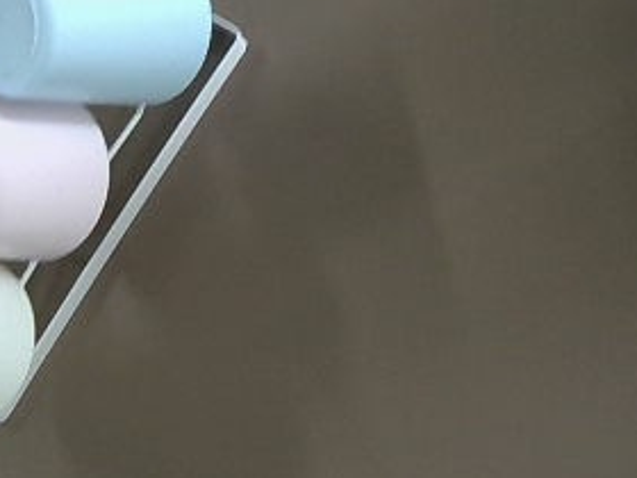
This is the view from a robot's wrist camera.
**Distance from camera: which is greater, the surface at column 103, row 5 or the surface at column 123, row 363?**
The surface at column 123, row 363

**Find the distance between the surface at column 196, row 283 and the camera. Answer in meters.**
About 0.517m

**From the camera, how far is the surface at column 403, row 69, in meters?**
About 0.527m

**how far is the surface at column 46, row 467 from the surface at column 123, row 363 in real life
Answer in meters.**
About 0.060m

**Tell me how far into the scene the surface at column 46, row 467 sits, measured from the camera. Answer in meters.**
About 0.506m

**Looking at this photo, what's the depth of the surface at column 547, row 62, in meters?**
About 0.518m

**Please tell me the depth of the surface at column 540, row 312 as seen from the camera. Answer in meters.**
About 0.492m

